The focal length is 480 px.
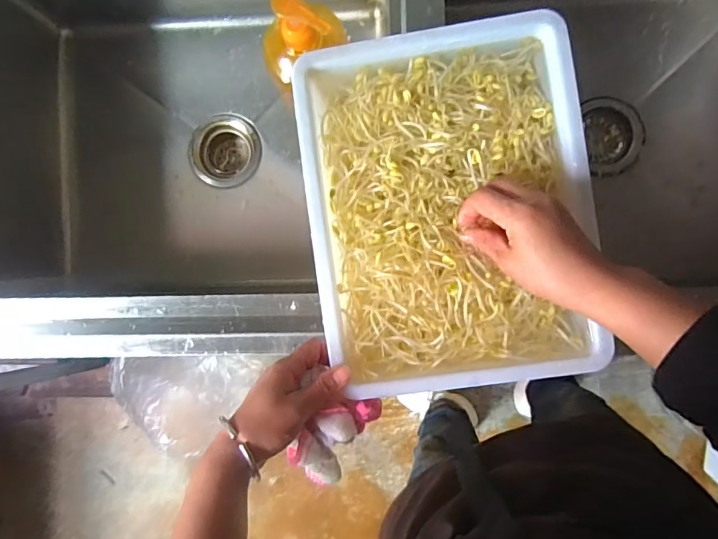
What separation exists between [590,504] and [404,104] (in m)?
0.407

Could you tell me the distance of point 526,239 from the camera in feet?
1.223

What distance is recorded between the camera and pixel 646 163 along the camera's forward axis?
70.7cm

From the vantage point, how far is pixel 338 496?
1.265m

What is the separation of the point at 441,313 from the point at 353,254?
3.81 inches

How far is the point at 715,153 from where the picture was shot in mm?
697

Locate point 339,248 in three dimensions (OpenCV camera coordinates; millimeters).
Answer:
(-18, -20, 447)

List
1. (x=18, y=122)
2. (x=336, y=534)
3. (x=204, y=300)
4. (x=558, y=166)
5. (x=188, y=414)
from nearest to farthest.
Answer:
1. (x=558, y=166)
2. (x=204, y=300)
3. (x=18, y=122)
4. (x=188, y=414)
5. (x=336, y=534)

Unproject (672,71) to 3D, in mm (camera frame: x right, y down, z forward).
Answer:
(437, -278, 687)

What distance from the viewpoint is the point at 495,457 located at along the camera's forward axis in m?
0.610

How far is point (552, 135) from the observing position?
0.436m

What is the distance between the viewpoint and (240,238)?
725 millimetres

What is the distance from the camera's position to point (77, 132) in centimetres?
70.8

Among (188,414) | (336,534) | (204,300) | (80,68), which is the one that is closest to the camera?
(204,300)

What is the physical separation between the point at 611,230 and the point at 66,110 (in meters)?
0.823

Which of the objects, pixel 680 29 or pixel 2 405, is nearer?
pixel 680 29

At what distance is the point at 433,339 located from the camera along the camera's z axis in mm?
440

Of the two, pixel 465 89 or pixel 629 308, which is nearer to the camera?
pixel 629 308

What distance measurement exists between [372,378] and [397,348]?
0.036 meters

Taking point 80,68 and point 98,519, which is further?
point 98,519

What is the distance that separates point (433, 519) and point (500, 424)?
29.97 inches

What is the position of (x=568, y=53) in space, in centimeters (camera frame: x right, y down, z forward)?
(17.7, -18.3, 41.3)

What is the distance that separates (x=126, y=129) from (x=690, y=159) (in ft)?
2.776
